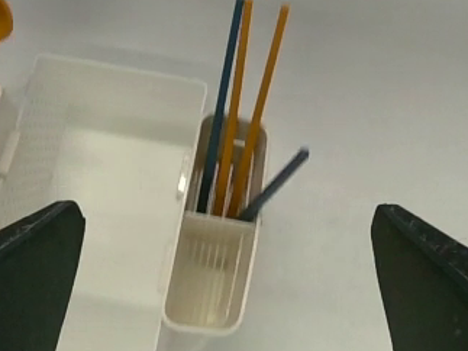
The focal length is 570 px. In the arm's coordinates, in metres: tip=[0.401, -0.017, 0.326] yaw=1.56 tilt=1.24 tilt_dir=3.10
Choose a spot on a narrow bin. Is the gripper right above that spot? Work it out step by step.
Narrow bin: pixel (212, 280)
Spot straight below the gripper: (204, 305)
Offset right in the image ≈ 0.005 m
Offset up in the image ≈ 0.018 m
Image right, in the arm's axes = (cos(yaw), sin(yaw)) = (cos(1.56), sin(1.56)) = (0.011, 1.000)
Image up, in the arm's axes = (-sin(yaw), cos(yaw)) = (-1.000, 0.011)
Move = offset right · image right + offset up · image up = 0.005 · (0.011, 1.000) + 0.018 · (-1.000, 0.011) = (-0.018, 0.005) m
New position = tip + move = (0.401, -0.017) + (-0.018, 0.005) = (0.383, -0.012) m
Distance to move = √((-0.018)² + 0.005²) = 0.019 m
Lined up (within 0.02 m)? 0.019 < 0.02, so yes
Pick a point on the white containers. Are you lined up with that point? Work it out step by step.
White containers: pixel (102, 213)
Spot straight below the gripper: (204, 305)
Offset right in the image ≈ -0.083 m
Offset up in the image ≈ 0.073 m
Image right, in the arm's axes = (cos(yaw), sin(yaw)) = (cos(1.56), sin(1.56)) = (0.011, 1.000)
Image up, in the arm's axes = (-sin(yaw), cos(yaw)) = (-1.000, 0.011)
Move = offset right · image right + offset up · image up = -0.083 · (0.011, 1.000) + 0.073 · (-1.000, 0.011) = (-0.074, -0.082) m
New position = tip + move = (0.401, -0.017) + (-0.074, -0.082) = (0.327, -0.099) m
Distance to move = √((-0.074)² + (-0.082)²) = 0.110 m
Lined up (within 0.02 m)? 0.110 ≥ 0.02, so no
